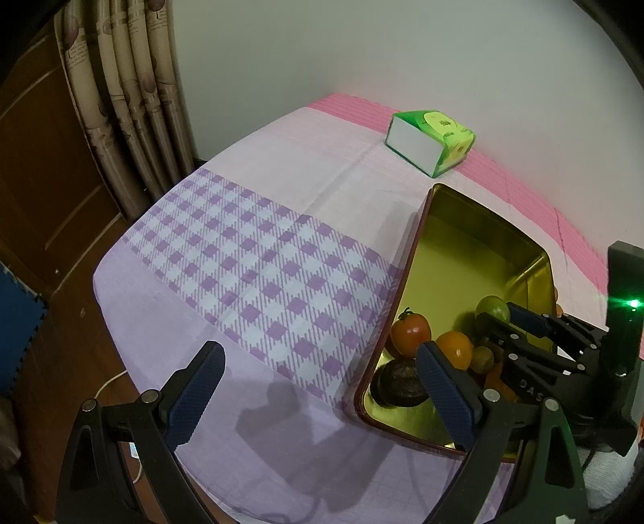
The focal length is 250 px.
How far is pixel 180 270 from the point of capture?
0.676 ft

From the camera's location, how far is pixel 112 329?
0.556ft

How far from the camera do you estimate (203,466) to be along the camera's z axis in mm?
127

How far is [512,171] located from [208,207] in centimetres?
56.7

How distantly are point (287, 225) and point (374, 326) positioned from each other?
0.412 feet

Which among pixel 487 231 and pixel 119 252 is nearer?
pixel 119 252

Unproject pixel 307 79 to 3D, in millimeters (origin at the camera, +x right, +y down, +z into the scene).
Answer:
(-32, -480, 472)

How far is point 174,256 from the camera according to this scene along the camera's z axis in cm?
21.2

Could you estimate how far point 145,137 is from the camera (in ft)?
2.12

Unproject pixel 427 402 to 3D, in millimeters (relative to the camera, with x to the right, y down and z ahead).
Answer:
(85, 102, 164)

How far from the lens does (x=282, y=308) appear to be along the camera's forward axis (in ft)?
0.65

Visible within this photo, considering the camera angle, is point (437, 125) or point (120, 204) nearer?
point (437, 125)

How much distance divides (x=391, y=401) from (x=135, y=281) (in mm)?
247

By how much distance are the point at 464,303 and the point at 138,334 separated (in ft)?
1.00

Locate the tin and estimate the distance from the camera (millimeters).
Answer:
(463, 226), 252 millimeters

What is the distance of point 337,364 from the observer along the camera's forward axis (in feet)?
0.58

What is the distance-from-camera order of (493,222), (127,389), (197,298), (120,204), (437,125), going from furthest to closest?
(120,204) → (127,389) → (437,125) → (493,222) → (197,298)

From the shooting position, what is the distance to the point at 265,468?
13.3 centimetres
